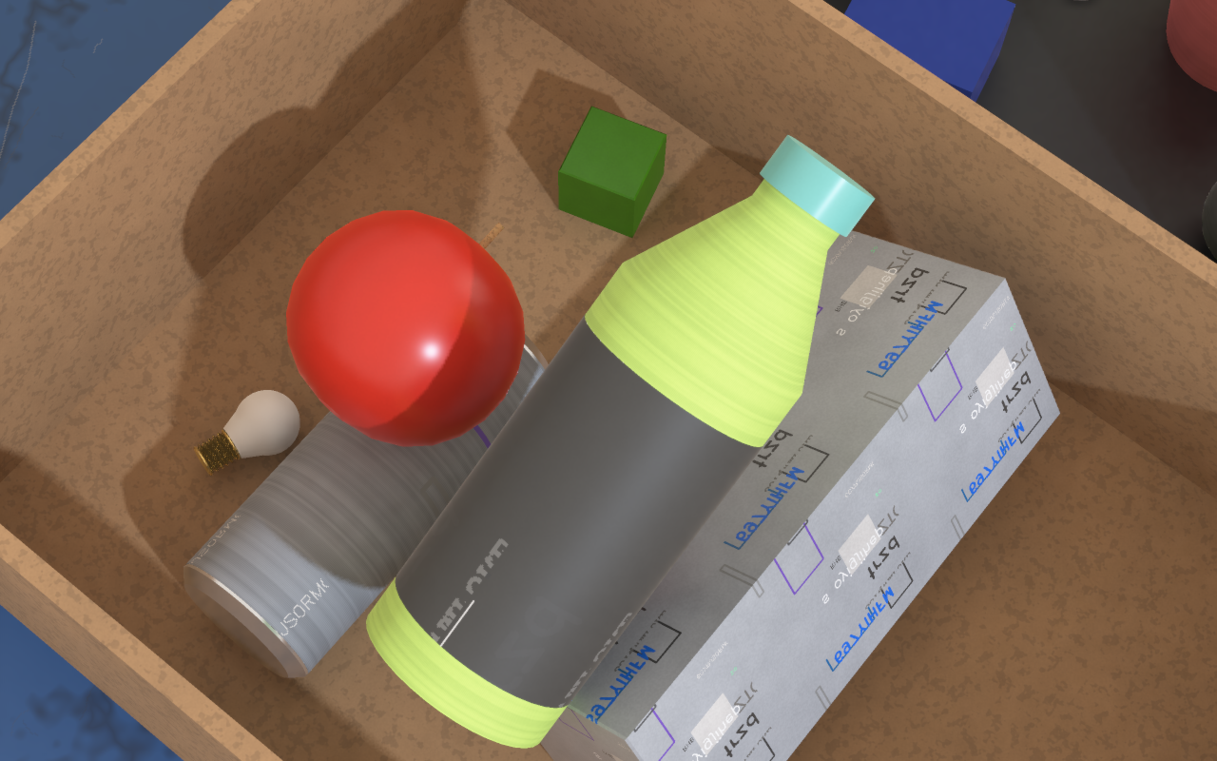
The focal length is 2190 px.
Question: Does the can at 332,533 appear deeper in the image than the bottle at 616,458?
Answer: yes

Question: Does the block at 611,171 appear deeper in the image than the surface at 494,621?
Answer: yes

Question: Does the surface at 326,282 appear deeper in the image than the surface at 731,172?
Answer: no

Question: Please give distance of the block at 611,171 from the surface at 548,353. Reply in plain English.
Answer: Estimated: 6.8 centimetres.

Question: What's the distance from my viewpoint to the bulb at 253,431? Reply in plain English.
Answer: I'd estimate 74.6 centimetres.

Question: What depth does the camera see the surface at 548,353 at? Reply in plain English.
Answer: Approximately 78.1 centimetres.

